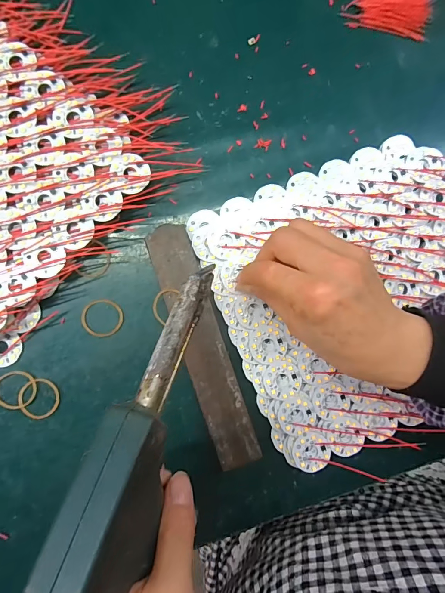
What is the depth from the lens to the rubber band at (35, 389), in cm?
27.8
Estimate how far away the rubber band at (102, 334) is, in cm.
28.6
